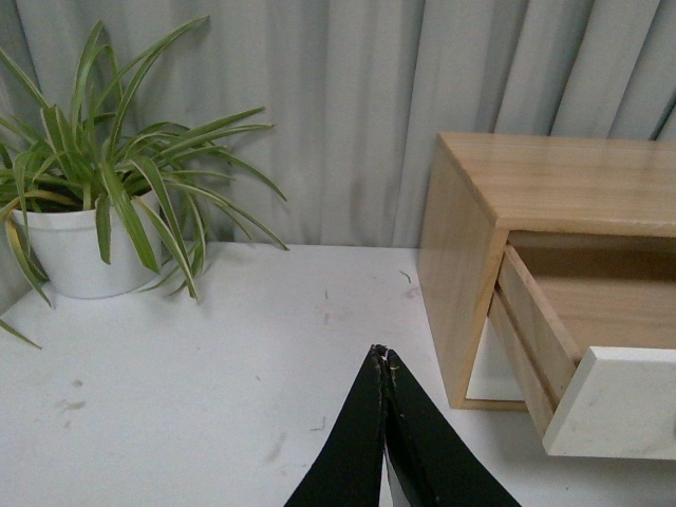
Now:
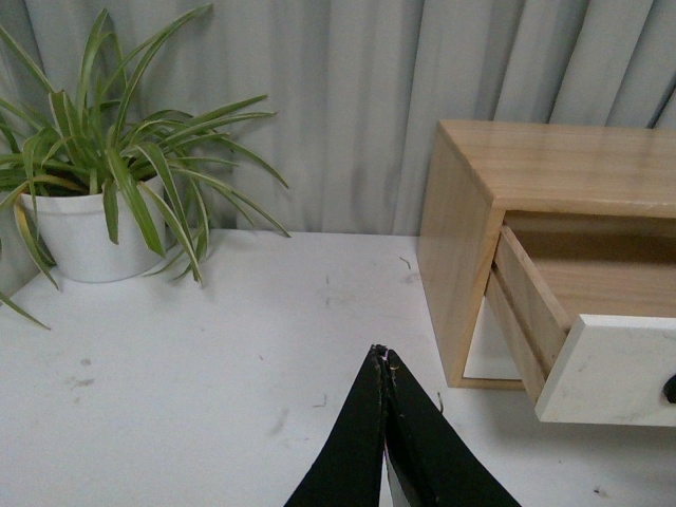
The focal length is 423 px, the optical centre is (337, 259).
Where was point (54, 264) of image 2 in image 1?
[47, 280]
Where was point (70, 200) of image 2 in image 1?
[62, 216]
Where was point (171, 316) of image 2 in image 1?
[166, 333]
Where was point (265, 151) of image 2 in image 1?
[263, 163]
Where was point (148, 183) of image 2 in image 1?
[143, 197]
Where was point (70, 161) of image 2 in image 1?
[63, 175]
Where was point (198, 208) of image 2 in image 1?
[194, 222]
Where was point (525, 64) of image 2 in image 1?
[526, 76]
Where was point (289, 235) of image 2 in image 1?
[288, 248]
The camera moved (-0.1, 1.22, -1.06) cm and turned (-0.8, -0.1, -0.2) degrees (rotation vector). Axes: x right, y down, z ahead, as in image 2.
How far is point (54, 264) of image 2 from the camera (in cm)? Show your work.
Match in image 1: (47, 280)
Lens distortion: small
Corrected for the turn = (47, 280) rotated by (0.8, 0.1, 0.2) degrees = (48, 273)
Parallax in y = 273 - 264 = 9 px, too small to triangulate
Depth ≈ 58.8 cm
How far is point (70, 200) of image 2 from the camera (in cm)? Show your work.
Match in image 1: (62, 216)
Lens distortion: small
Corrected for the turn = (62, 216) rotated by (0.8, 0.1, 0.2) degrees = (63, 209)
Parallax in y = 209 - 200 = 9 px, too small to triangulate
Depth ≈ 47.7 cm
